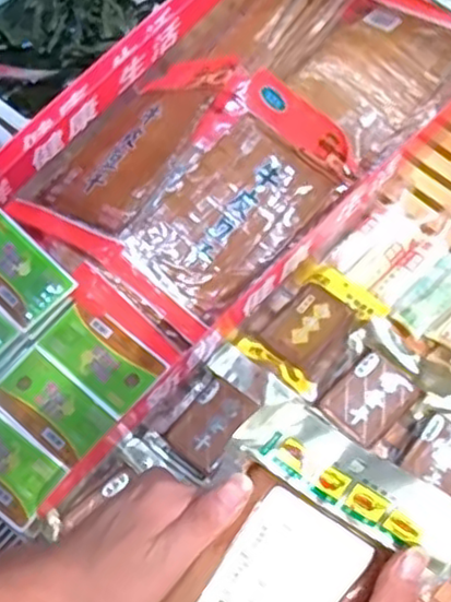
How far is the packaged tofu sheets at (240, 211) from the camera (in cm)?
84.0
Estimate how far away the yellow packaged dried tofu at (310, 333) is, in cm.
87.3
